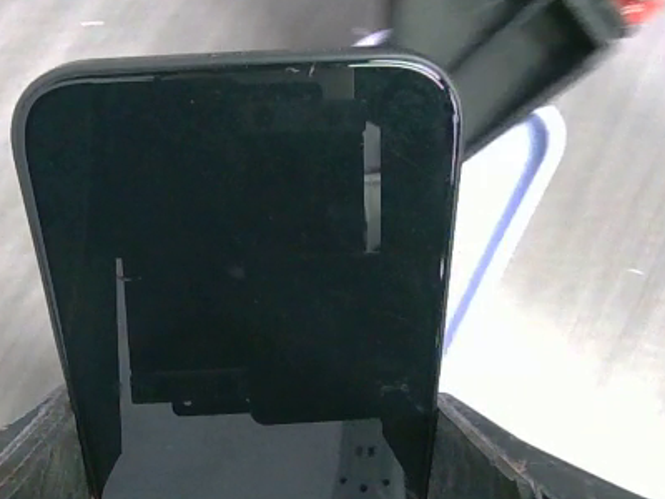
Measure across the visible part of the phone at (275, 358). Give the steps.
Actual size ≈ 6.8 cm
Edge pixels: (64, 368), (439, 351)
Apparent size = √((439 - 64)² + (368 - 351)²) = 375 px
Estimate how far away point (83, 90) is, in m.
0.094
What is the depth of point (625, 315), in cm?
27.8
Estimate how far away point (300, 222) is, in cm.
10.6
